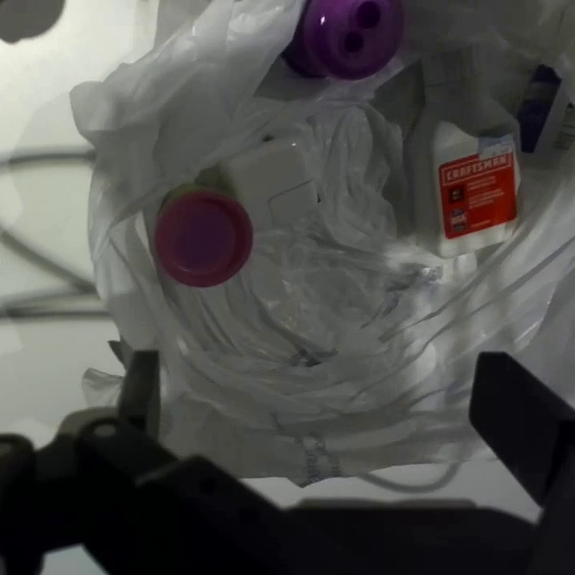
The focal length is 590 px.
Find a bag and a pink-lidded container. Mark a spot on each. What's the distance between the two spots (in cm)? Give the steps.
Bag: pixel (349, 400), depth: about 37.2 cm
Pink-lidded container: pixel (203, 238), depth: about 29.4 cm
Offset across the image: about 13.3 cm
Depth offset = 37.2 - 29.4 = 7.8 cm
Straight-line distance = sqrt(offset across the image^2 + depth offset^2) = sqrt(13.3^2 + 7.8^2) = 15.4 cm
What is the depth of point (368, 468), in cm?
31.1
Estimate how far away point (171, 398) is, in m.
0.28
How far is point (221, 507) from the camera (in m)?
0.09
